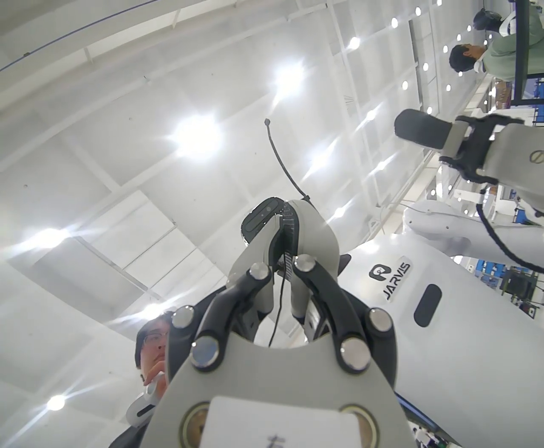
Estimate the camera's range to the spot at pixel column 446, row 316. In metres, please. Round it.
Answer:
0.28m
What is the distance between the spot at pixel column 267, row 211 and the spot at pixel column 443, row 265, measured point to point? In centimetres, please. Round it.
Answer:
36cm
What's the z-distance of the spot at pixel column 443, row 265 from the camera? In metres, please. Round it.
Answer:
0.32m
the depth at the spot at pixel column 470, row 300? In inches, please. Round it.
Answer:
11in
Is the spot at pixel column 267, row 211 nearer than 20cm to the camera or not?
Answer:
no
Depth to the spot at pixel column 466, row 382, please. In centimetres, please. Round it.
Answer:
24cm
